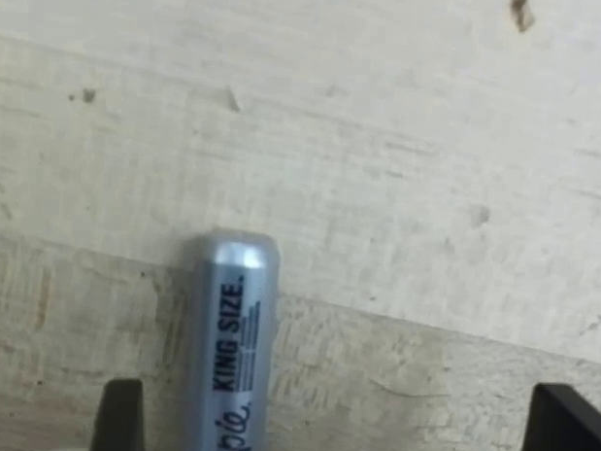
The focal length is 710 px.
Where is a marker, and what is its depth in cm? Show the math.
Position in the image: (235, 255)
Edges: (191, 379), (268, 383)
Span in the image = sqrt((268 - 191)^2 + (383 - 379)^2) = 77 px
Actual span: about 2.0 cm
Depth = focal length * actual span / span in the image = 710 * 2.0 / 77 = 18.4 cm
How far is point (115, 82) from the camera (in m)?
0.17
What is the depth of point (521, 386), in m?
0.20
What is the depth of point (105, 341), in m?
0.19
